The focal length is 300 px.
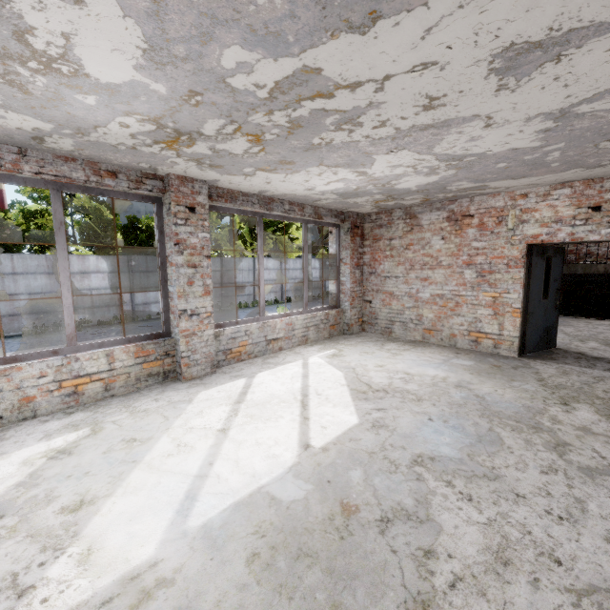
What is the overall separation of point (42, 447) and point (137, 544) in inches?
76.7

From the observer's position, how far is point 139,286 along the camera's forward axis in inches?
710

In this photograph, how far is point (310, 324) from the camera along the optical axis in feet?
23.7

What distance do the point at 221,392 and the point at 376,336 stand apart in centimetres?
459

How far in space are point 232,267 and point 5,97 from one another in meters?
20.1

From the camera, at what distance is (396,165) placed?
4254 millimetres

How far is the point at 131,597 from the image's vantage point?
1701mm

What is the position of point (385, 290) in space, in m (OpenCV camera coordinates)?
(2.08, -0.38, 7.88)

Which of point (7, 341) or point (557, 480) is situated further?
point (7, 341)

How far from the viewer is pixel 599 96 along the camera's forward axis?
2.56 metres

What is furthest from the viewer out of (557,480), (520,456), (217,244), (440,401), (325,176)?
(217,244)

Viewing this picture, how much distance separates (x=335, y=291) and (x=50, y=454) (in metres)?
6.37

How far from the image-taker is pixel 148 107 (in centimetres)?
265

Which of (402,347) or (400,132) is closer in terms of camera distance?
(400,132)

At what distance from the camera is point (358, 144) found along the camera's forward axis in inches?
138

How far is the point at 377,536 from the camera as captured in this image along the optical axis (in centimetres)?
207

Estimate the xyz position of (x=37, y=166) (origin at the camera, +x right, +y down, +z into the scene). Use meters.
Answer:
(-3.15, -1.63, 3.59)

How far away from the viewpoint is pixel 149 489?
2527mm

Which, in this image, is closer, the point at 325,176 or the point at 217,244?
the point at 325,176

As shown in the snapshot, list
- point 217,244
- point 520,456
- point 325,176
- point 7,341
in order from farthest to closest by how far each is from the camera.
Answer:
point 217,244 > point 7,341 > point 325,176 > point 520,456

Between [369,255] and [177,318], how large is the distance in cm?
522

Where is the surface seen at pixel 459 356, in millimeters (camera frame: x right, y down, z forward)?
(3083, 1034, 6070)

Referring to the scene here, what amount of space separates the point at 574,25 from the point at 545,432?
11.6ft
